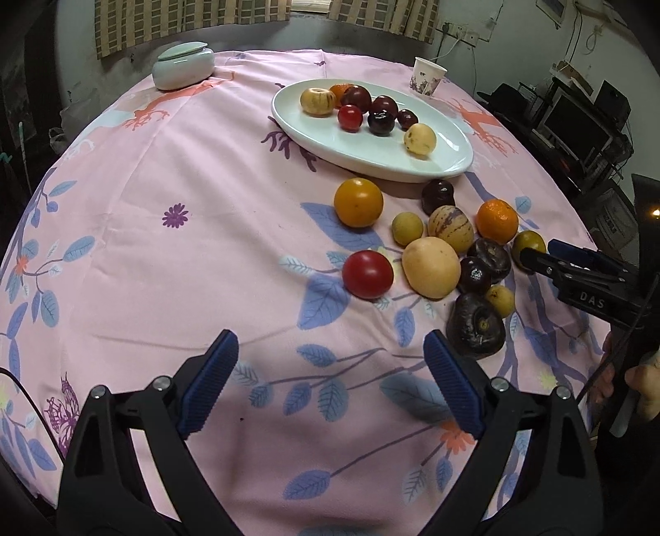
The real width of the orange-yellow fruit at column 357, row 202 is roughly 38 mm.
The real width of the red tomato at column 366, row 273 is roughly 32 mm.
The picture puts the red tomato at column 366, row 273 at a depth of 149 mm.
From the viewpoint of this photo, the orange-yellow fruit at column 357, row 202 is 181 mm away.
